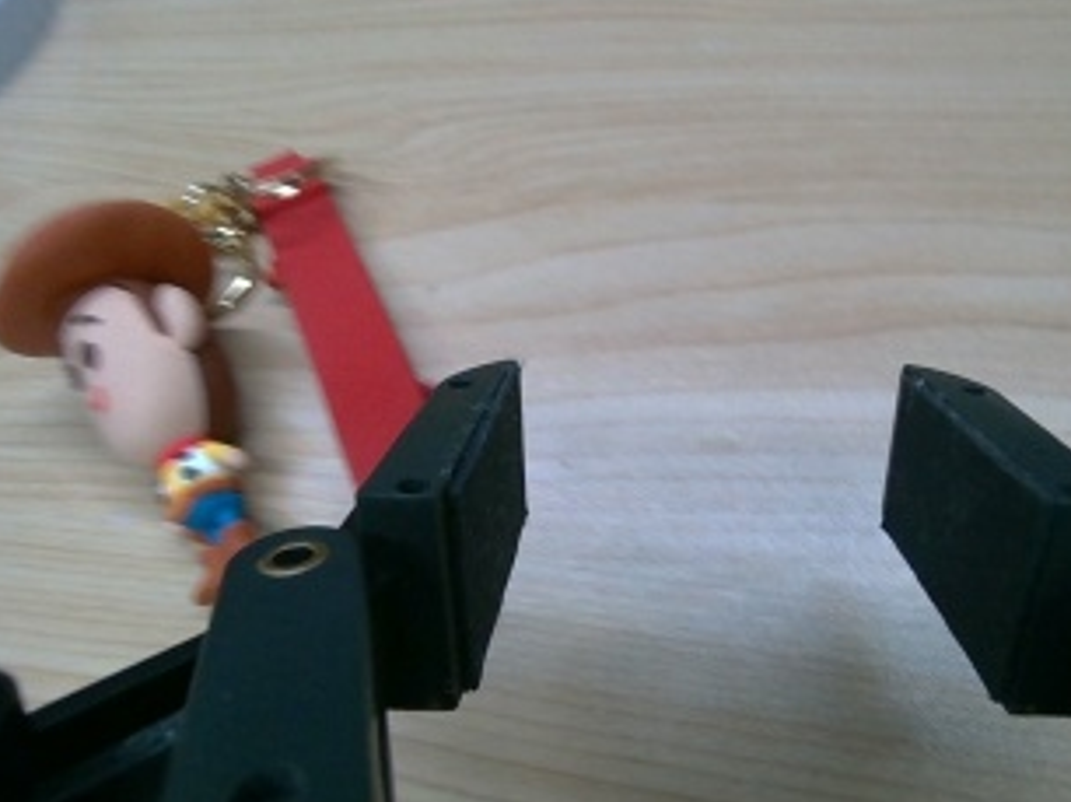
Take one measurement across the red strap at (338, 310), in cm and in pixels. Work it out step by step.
Actual size ≈ 1.6 cm
Edges: (298, 328), (375, 295)
Size in the image = sqrt((375 - 298)^2 + (328 - 295)^2) = 84 px
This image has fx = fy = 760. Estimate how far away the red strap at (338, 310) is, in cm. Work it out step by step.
Depth = focal length * actual size / size in the image = 760 * 1.6 / 84 = 14.5 cm
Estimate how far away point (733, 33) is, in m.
0.209
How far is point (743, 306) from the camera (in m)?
0.158
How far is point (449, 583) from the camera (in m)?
0.070
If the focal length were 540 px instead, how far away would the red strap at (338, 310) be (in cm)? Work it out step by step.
Depth = focal length * actual size / size in the image = 540 * 1.6 / 84 = 10.3 cm
